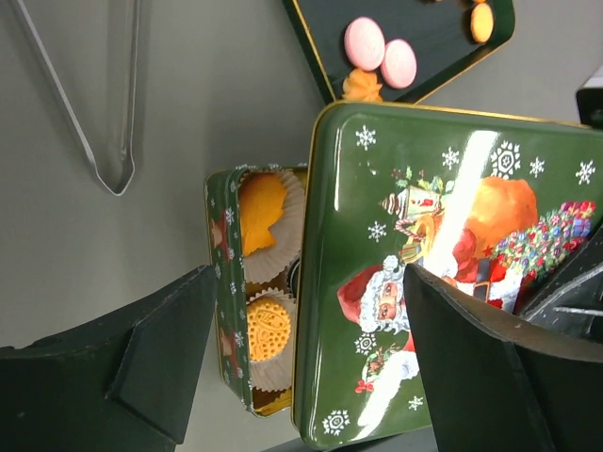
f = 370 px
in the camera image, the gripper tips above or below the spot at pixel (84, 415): above
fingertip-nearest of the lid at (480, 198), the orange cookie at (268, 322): the lid
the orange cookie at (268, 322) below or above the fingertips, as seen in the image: below
